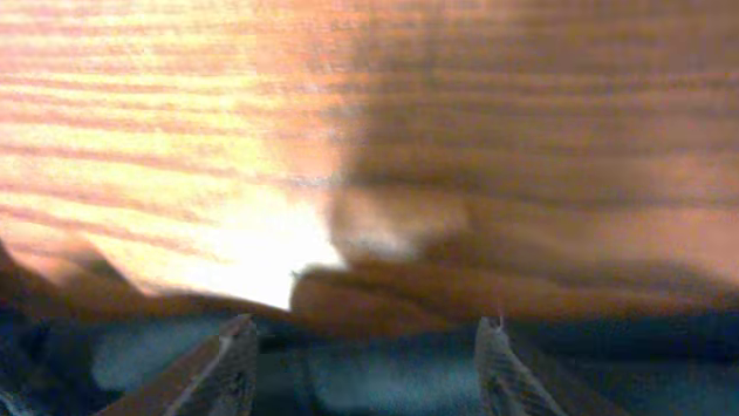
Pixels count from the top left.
Prompt: At what distance from the camera does the surface at (117, 359) appear?
Response: About 5.6 inches.

Prompt: The surface at (428, 372) is how far from the camera?
Response: About 5.1 inches.

Prompt: Judge whether the surface at (166, 350) lies more than 10 inches away from the camera.
Response: No.

Prompt: How far is the surface at (194, 308) from where the picture was taken?
Response: About 5.7 inches.

Prompt: Using depth, how far is the surface at (166, 350) from the surface at (149, 346)?
Response: About 0.3 inches.

